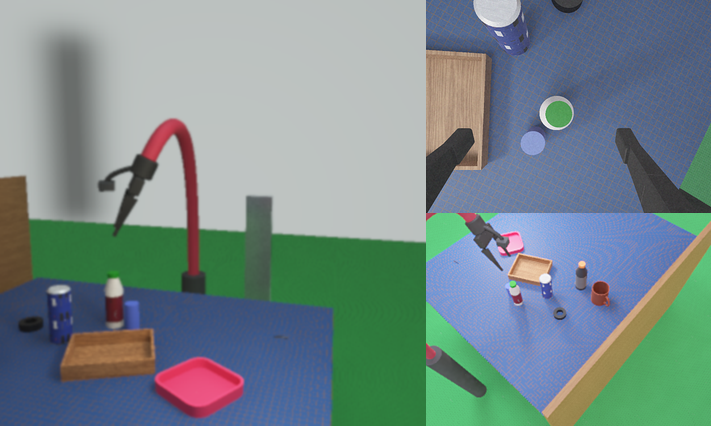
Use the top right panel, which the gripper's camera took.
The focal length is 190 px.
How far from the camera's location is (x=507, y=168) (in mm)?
350

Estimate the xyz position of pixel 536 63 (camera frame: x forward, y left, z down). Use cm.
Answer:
(35.7, 5.9, -7.9)

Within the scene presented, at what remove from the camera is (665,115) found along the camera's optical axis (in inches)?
15.15

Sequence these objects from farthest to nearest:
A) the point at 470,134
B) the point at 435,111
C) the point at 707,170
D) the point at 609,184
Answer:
the point at 707,170 → the point at 609,184 → the point at 435,111 → the point at 470,134

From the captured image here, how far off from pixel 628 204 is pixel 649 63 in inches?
10.97

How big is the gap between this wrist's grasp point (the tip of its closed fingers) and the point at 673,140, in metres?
0.364

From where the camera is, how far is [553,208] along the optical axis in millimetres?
359

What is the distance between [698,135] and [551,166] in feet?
0.989

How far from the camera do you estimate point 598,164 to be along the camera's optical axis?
369mm

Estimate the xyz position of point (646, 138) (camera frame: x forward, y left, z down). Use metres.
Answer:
(0.380, -0.154, 0.063)

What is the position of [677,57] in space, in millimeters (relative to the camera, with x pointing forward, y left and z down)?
(388, -218, -99)

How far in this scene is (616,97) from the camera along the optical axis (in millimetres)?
374

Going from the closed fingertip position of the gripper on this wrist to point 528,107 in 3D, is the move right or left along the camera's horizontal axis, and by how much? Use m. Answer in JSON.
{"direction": "left", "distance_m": 0.061}

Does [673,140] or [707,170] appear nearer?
[673,140]

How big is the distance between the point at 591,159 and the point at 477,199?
8.57 inches

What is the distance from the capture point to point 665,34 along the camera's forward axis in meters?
0.385

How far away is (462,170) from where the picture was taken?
0.342 m

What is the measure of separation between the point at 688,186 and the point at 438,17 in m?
1.314

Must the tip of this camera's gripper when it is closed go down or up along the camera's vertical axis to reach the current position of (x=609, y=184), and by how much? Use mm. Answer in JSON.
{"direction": "down", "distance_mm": 136}

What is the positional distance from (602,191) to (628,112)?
0.528 ft

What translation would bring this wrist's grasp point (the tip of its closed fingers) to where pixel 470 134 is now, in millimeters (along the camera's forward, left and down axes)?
(-4, 37, -1)

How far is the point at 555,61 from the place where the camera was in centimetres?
36.1

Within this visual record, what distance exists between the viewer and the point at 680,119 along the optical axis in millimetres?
388

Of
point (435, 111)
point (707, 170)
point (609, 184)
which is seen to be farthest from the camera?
point (707, 170)

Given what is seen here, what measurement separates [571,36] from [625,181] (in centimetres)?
29.8

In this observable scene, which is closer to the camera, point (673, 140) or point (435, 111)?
point (435, 111)
